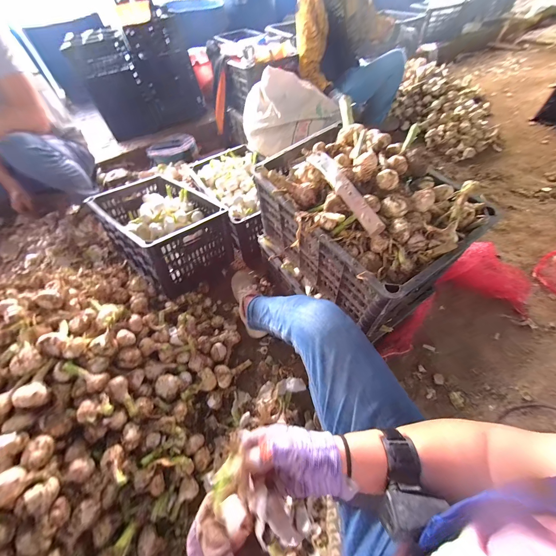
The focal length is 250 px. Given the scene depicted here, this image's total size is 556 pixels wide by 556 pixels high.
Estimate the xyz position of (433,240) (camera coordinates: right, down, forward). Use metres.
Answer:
(0.270, -0.066, 0.427)

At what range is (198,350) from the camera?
722 mm

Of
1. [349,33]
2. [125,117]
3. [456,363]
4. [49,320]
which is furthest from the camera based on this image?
[125,117]

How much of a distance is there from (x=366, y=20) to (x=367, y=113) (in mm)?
440

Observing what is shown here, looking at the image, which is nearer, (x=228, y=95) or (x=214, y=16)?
(x=228, y=95)

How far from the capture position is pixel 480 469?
262 millimetres

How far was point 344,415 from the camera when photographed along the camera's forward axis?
16.18 inches

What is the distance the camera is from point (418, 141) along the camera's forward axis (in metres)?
1.330

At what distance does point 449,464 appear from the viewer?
27.1 cm

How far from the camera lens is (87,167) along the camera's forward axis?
42.66 inches

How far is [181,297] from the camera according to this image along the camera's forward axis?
0.826m

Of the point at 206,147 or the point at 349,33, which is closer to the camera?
the point at 349,33

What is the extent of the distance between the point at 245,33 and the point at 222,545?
2961mm

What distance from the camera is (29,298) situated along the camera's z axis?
2.042 feet

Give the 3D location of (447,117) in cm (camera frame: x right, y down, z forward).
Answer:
(89.7, -84.7, 129.4)

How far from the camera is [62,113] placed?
3.349 feet

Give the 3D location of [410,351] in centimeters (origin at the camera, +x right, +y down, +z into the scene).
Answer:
(40.1, 22.2, 74.2)

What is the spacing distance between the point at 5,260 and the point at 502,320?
77.46 inches

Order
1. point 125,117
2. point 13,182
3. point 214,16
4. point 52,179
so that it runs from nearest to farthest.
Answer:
1. point 52,179
2. point 13,182
3. point 125,117
4. point 214,16

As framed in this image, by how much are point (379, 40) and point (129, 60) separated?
1327 mm

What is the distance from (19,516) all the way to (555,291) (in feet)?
4.987

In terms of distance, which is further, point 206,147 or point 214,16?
point 214,16

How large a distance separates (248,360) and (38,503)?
0.498m
